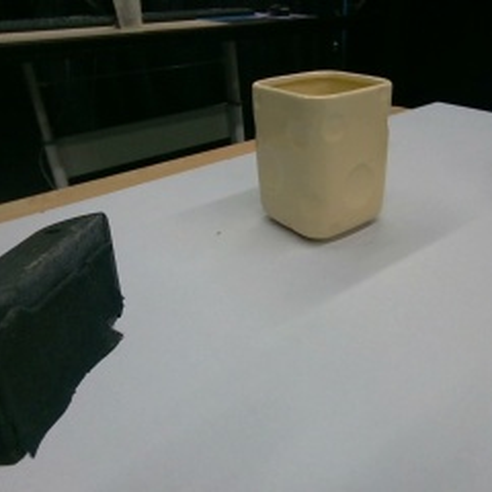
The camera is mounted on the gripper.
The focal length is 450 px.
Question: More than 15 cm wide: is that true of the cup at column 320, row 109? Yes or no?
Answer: No

